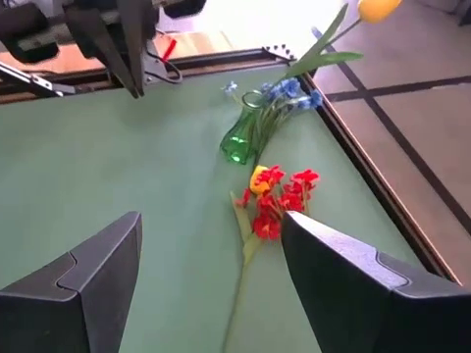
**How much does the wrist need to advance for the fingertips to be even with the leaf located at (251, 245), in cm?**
Approximately 31.6 cm.

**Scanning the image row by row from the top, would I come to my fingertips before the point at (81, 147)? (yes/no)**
No.

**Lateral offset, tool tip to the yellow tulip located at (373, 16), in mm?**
192 mm right.

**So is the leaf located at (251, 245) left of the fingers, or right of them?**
Right.

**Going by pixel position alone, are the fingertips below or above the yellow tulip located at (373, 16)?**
Below.

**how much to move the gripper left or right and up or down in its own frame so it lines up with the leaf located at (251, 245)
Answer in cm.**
8.2 cm right; 21.4 cm down.

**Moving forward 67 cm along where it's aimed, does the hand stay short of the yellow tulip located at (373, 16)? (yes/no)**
No.

